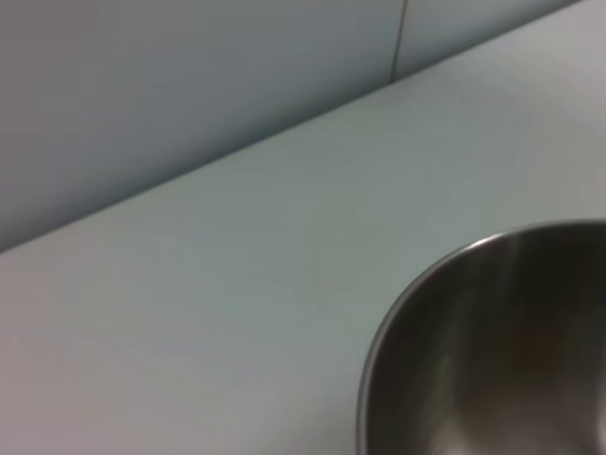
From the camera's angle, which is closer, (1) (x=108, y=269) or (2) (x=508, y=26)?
(1) (x=108, y=269)

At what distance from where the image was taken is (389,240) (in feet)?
1.23

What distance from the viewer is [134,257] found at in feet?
1.16

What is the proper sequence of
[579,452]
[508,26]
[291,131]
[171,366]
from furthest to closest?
[508,26] → [291,131] → [171,366] → [579,452]

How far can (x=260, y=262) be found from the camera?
356mm

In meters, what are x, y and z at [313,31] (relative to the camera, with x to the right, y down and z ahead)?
(0.007, -0.135, 0.452)

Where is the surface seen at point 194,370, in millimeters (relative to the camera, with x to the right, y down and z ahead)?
(-50, 66, 301)

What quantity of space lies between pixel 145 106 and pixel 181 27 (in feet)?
0.16

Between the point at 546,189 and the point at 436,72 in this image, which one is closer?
the point at 546,189

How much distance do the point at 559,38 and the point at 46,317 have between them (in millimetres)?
499

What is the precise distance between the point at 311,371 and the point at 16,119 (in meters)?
0.20

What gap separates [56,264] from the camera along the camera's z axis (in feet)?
1.14

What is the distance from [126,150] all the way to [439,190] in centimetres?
19.4

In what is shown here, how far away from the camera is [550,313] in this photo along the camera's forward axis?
0.847 feet

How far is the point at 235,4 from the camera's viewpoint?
15.40 inches

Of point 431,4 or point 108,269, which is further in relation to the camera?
point 431,4

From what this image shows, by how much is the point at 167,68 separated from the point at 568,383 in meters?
0.27

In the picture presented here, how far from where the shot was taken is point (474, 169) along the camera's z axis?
0.43 meters

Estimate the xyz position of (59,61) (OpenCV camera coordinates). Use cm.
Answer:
(-12.4, -8.4, 33.2)

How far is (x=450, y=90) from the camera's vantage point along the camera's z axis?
1.679 ft

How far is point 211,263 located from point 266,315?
47 millimetres

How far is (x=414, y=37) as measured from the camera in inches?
21.28

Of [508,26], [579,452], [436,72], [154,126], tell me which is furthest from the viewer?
[508,26]
